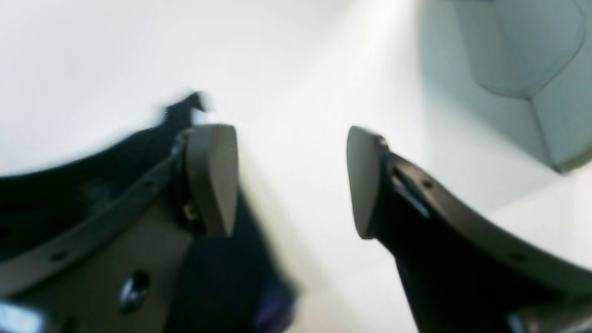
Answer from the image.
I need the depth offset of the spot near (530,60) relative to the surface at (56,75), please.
The spot near (530,60) is 4.9 cm farther back.
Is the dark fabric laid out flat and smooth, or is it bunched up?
The dark fabric is bunched up.
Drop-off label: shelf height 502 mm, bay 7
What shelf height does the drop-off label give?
502 mm
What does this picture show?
A blurry close view of two black gripper fingers over a white surface, with a crumpled dark patterned cloth on the left and a pale grey-green object at the top right.
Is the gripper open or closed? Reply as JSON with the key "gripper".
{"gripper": "open"}
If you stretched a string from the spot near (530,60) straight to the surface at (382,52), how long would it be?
Looks like 18.5 cm.
